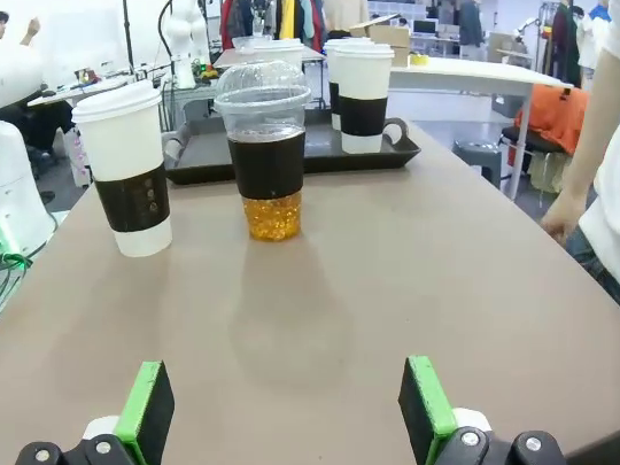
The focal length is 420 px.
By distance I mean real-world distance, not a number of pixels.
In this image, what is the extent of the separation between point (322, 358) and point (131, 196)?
233 millimetres

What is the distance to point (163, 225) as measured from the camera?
41.0cm

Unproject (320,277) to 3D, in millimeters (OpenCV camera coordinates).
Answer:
(10, 40, 372)

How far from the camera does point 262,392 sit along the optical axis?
0.849ft

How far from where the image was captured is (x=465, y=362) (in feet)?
0.899

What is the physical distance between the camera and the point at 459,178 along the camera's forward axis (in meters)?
0.572

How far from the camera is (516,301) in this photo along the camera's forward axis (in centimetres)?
33.0

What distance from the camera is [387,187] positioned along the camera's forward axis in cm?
54.5

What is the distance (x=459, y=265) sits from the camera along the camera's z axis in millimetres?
380

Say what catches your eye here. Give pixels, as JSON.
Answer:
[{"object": "clear cup", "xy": [269, 160]}]

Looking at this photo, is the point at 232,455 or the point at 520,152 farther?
the point at 520,152

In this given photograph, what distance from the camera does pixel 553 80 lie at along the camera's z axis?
71.88 inches

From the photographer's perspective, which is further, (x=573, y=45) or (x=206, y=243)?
(x=573, y=45)

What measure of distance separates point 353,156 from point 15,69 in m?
0.610

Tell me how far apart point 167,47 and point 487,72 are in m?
1.766

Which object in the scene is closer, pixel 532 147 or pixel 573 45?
pixel 532 147

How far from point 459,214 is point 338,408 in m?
0.308

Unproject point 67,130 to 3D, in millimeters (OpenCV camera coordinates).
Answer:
(-1968, -859, 2928)
